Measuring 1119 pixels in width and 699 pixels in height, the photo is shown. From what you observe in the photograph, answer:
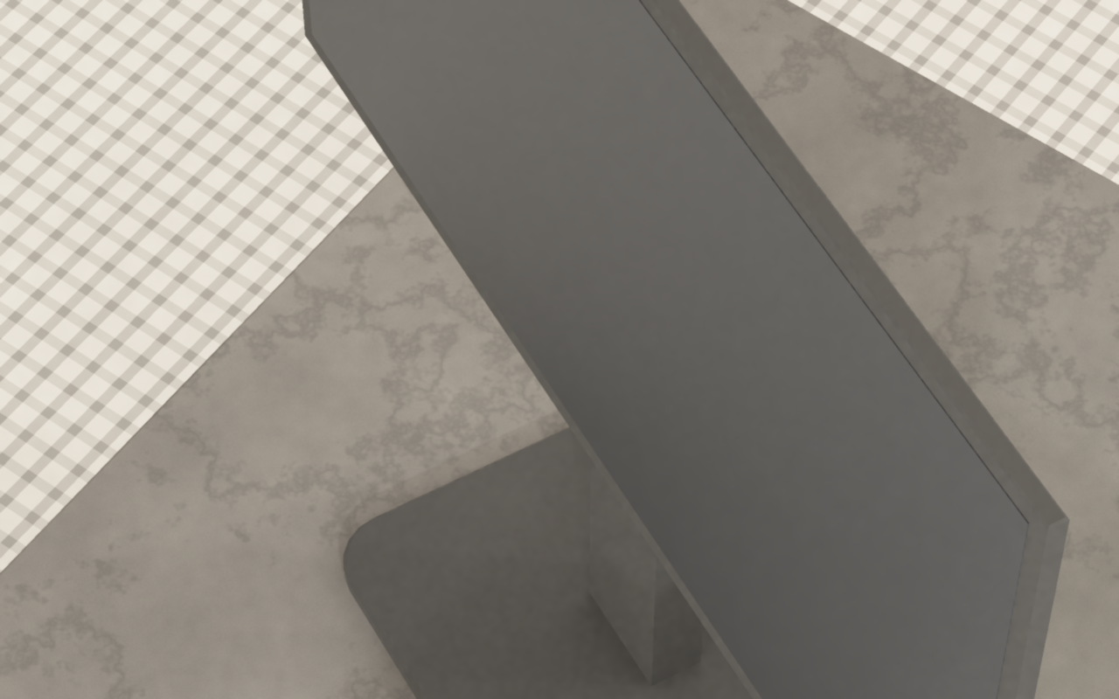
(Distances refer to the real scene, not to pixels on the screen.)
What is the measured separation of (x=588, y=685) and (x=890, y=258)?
0.914 feet

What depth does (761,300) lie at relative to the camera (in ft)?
4.428

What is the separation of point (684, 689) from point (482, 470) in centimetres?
14.5

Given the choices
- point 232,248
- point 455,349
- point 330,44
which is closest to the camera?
point 330,44

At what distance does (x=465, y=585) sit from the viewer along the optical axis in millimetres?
1741

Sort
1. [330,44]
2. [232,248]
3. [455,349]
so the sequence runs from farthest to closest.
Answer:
[232,248] > [455,349] > [330,44]

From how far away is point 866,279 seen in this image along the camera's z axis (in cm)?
125.7

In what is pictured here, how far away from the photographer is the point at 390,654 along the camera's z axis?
1728mm

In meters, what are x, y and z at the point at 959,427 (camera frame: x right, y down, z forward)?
(0.126, 0.025, 1.234)

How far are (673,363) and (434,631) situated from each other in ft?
1.000

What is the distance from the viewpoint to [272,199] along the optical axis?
2.664 m

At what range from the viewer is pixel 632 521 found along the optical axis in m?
1.634

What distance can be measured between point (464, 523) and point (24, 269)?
936 millimetres

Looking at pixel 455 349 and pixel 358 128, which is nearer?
pixel 455 349

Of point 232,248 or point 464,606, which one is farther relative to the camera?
point 232,248

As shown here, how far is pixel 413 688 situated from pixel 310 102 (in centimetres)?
105.4

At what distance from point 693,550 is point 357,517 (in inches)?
10.83

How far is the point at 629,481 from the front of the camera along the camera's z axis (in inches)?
62.19

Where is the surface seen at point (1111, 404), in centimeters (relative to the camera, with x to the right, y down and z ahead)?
(25.4, 2.6, 180.9)

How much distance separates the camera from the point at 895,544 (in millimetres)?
1330

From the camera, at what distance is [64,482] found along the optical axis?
8.311 ft

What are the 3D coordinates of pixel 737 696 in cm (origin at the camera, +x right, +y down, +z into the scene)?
(7.7, 15.1, 170.9)
